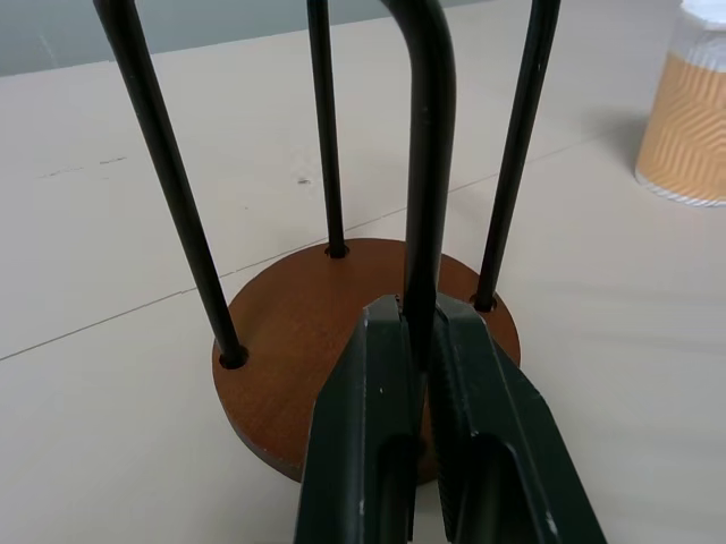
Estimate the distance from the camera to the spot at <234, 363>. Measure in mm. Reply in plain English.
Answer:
Somewhere near 155 mm.
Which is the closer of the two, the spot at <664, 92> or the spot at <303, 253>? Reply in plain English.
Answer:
Going with the spot at <303, 253>.
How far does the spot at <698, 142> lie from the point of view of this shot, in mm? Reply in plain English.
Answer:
About 223 mm.
